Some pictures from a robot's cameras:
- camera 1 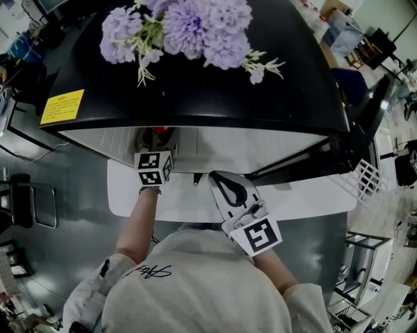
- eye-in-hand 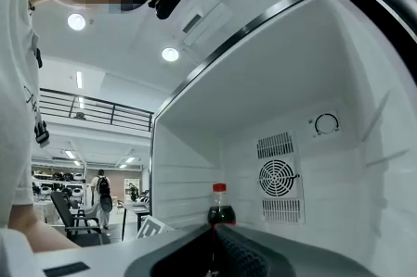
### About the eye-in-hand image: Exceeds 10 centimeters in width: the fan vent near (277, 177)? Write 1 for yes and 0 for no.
0

